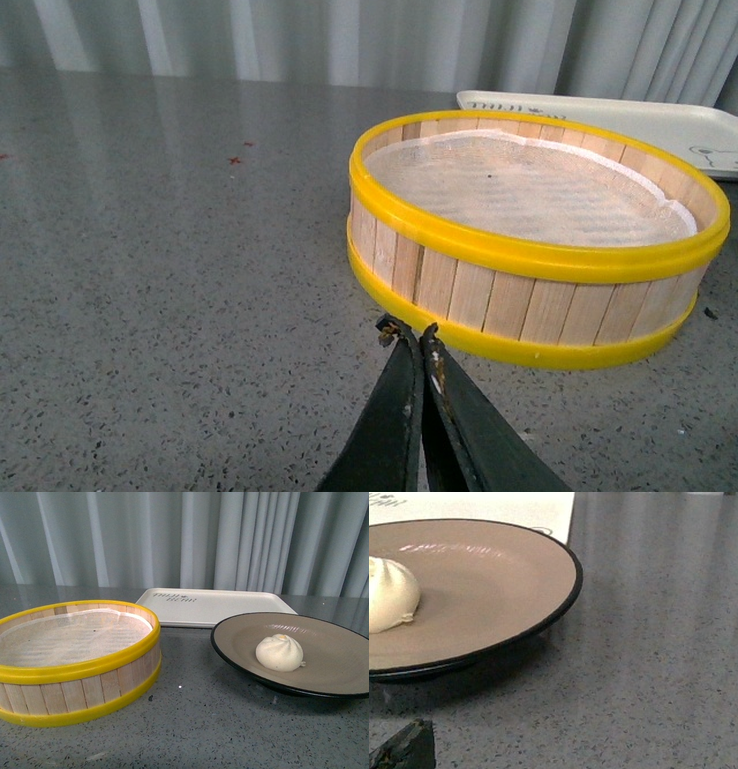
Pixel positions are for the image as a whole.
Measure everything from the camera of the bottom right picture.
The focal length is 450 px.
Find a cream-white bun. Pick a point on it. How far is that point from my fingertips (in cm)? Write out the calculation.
Where the fingertips would meet: at (603, 733), depth ≈ 10.0 cm
Cream-white bun: at (371, 593), depth ≈ 26.2 cm
Ahead = object depth − fingertip depth = 26.2 − 10.0 = 16.2 cm
Right of the fingertips ≈ -12.3 cm
Down from the fingertips ≈ -4.5 cm
Distance = √(ahead² + right² + down²) = √(16.2² + (-12.3)² + (-4.5)²) = 20.8 cm
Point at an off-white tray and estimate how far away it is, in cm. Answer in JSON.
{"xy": [456, 505], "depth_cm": 60.9}
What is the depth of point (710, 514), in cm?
60.6
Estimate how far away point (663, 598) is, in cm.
38.0
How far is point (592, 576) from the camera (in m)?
0.416
